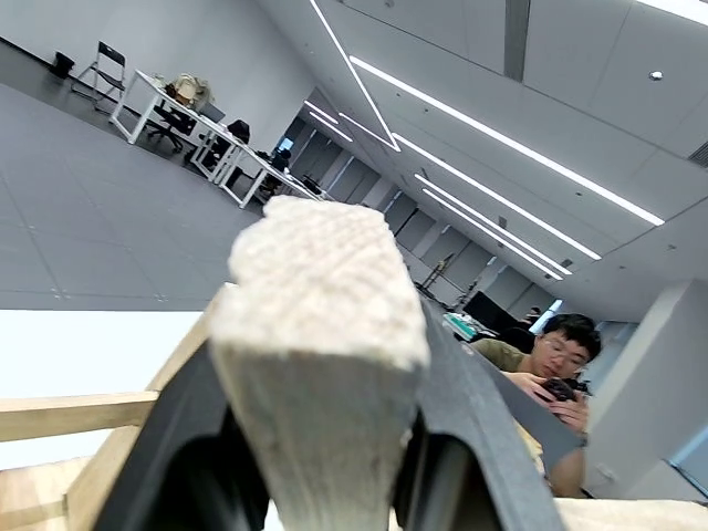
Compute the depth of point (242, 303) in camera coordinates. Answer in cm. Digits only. 5.6
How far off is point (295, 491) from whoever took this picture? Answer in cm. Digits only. 6.7
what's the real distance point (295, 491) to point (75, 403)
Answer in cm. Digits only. 18.3
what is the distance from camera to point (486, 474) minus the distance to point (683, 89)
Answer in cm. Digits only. -178.2
